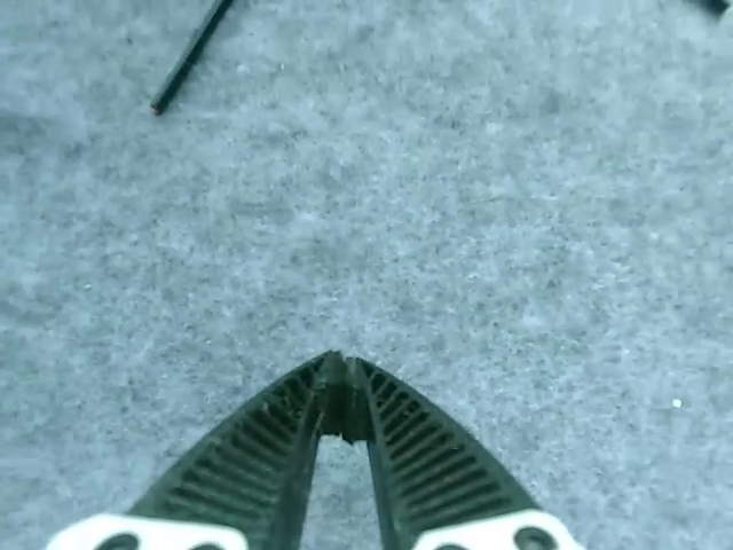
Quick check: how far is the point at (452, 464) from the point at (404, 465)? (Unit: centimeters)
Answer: 0.9 centimeters
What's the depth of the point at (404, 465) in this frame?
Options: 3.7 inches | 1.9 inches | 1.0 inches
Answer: 3.7 inches
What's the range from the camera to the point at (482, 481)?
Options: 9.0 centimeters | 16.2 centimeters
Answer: 9.0 centimeters
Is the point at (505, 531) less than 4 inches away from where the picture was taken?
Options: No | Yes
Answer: Yes
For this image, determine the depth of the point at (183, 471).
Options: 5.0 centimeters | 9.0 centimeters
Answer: 9.0 centimeters
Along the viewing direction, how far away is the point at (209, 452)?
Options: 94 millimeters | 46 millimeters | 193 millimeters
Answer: 94 millimeters
